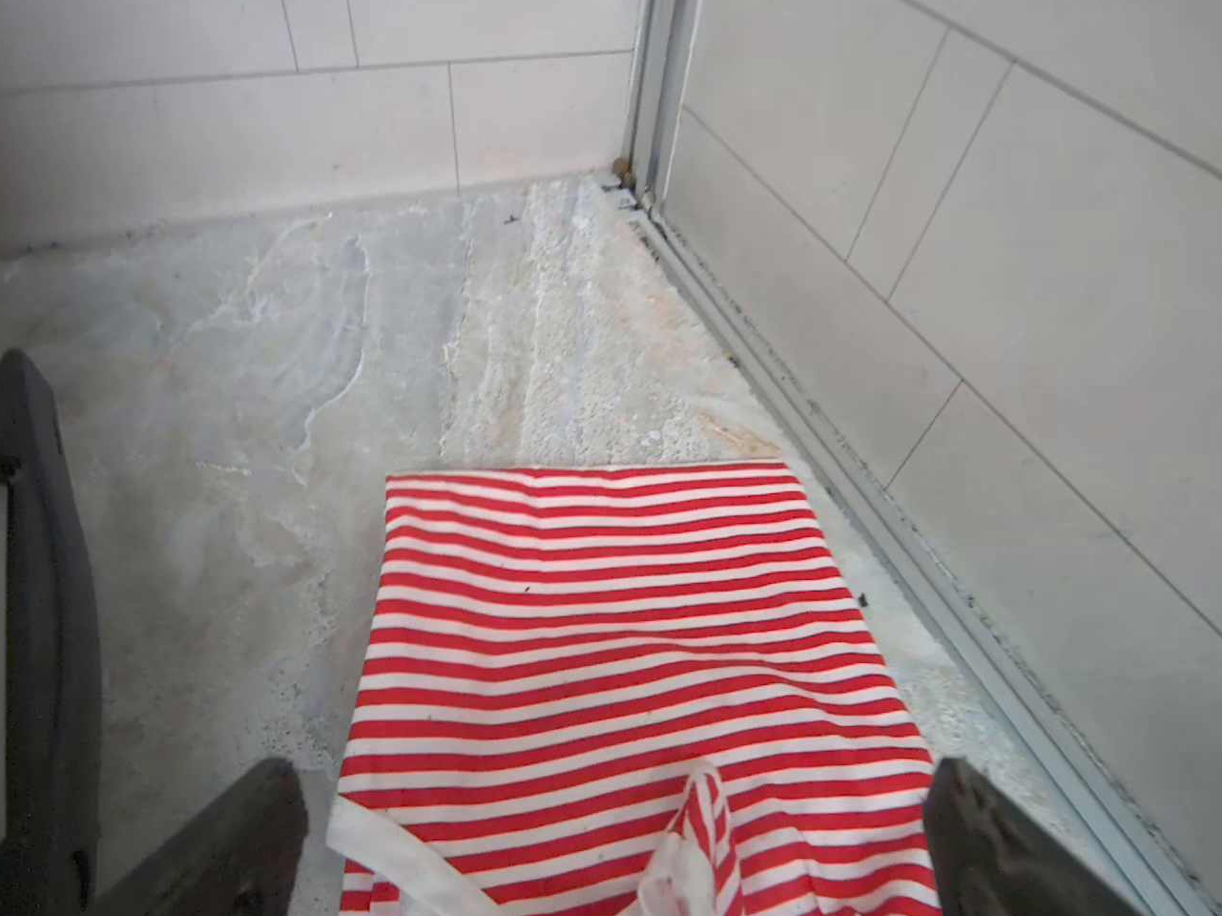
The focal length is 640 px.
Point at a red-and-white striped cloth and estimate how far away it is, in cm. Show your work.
Location: (626, 654)
Edges: (353, 718), (905, 707)
Size in the image = sqrt((905 - 353)**2 + (718 - 707)**2) = 552 px
Physical size ~ 20.6 cm
Depth = focal length * physical size / size in the image = 640 * 20.6 / 552 = 23.9 cm
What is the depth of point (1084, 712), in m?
0.31
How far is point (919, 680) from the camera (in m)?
0.28
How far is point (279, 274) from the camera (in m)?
0.40
